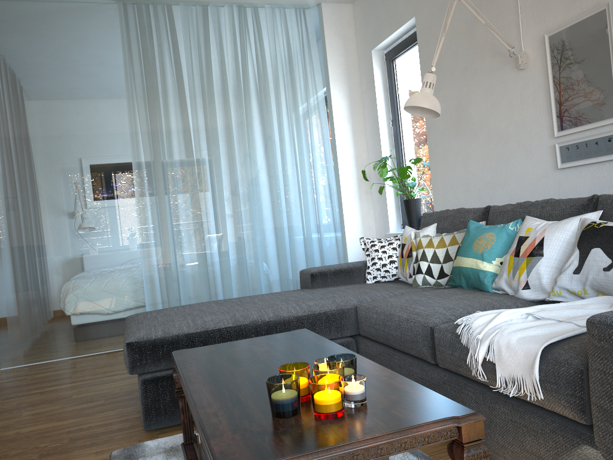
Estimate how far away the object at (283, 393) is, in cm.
122.8
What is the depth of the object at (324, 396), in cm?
119.2
